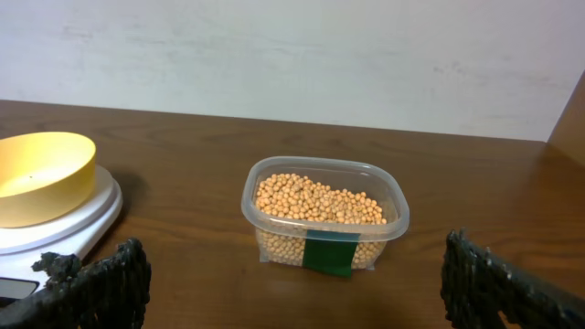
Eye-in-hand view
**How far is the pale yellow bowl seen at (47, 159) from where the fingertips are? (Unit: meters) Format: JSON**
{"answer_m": 0.360}

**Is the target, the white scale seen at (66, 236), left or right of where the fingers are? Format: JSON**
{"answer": "left"}

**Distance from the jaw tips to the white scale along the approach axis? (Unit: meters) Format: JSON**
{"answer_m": 0.149}

